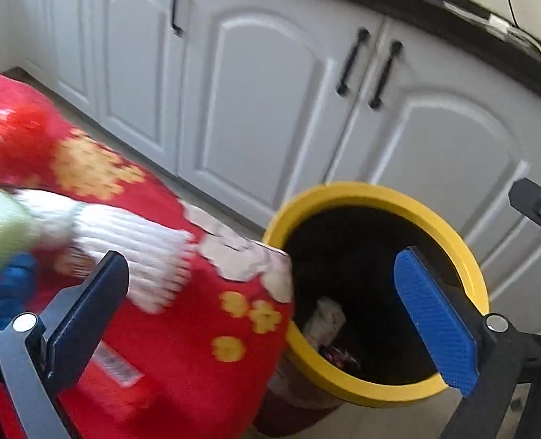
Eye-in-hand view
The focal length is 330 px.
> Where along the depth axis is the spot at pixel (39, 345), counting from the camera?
The camera is 62 mm from the spot at pixel (39, 345).
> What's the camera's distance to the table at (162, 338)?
The camera is 178 mm from the table at (162, 338).
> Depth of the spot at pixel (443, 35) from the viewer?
Estimated at 376 mm.
